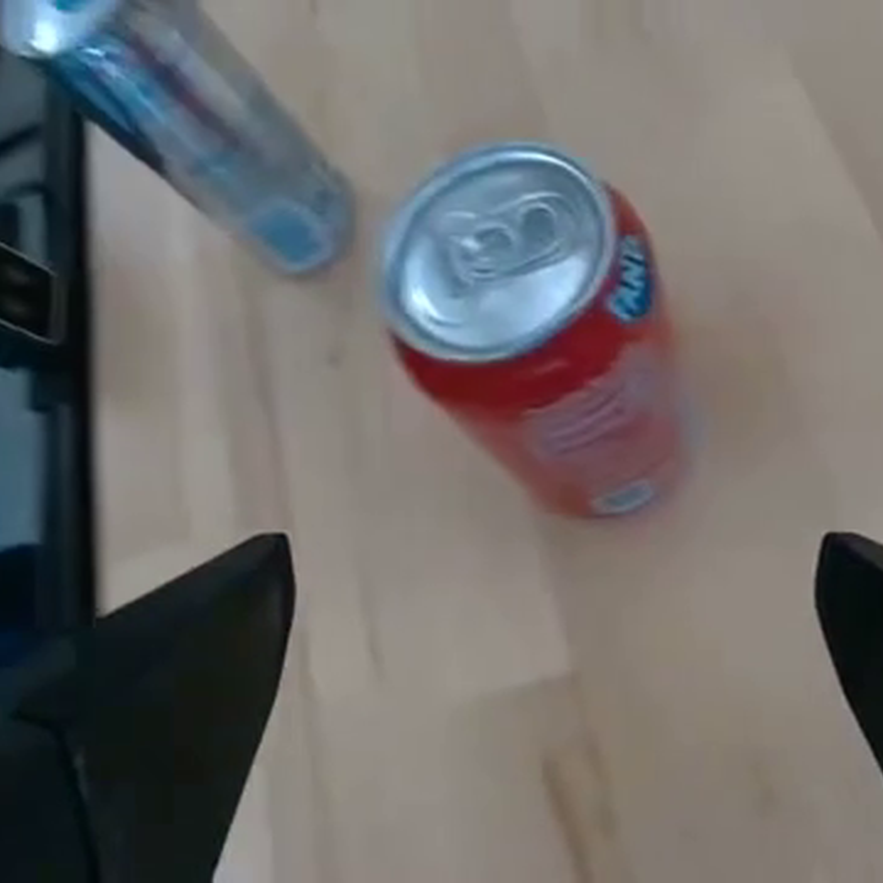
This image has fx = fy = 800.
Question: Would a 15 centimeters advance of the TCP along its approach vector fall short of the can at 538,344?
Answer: No.

